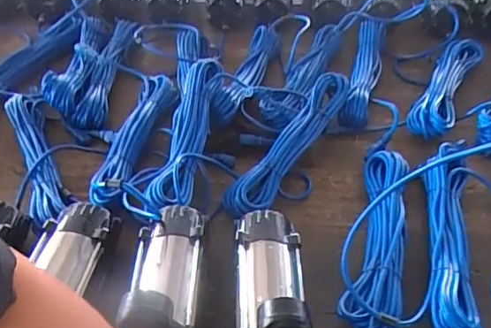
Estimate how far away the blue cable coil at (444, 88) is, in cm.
100.2
